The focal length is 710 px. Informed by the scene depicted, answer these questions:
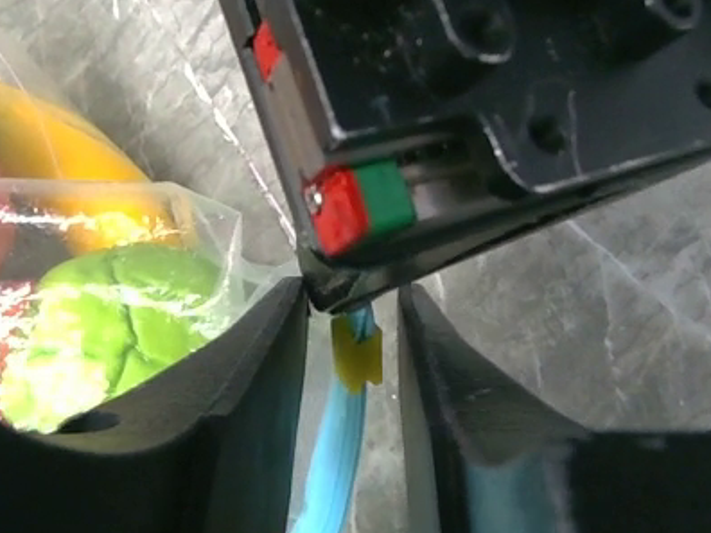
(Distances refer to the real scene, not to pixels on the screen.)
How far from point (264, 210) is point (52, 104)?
8.6 cm

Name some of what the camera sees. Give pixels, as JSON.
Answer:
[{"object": "teal zip strip", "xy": [316, 503]}]

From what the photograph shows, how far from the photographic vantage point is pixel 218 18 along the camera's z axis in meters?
0.270

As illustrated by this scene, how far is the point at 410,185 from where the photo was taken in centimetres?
5.4

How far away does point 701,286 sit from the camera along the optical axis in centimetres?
22.7

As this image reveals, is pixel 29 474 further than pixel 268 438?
No

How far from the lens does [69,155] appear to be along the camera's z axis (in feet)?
0.757

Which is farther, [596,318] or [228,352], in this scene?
[596,318]

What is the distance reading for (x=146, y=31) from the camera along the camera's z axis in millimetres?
276

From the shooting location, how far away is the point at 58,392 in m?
0.177

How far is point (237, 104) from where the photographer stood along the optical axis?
0.265 metres

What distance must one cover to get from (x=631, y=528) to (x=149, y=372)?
0.159 meters

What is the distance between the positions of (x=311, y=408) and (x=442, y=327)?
137mm

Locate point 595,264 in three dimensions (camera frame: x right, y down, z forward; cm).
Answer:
(8.1, -0.1, 23.4)

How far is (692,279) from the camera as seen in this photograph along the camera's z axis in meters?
0.228

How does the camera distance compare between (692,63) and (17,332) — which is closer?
(692,63)

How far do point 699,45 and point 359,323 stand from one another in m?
0.093

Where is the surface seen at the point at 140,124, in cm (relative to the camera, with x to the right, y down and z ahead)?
(-8.3, -5.6, 27.3)
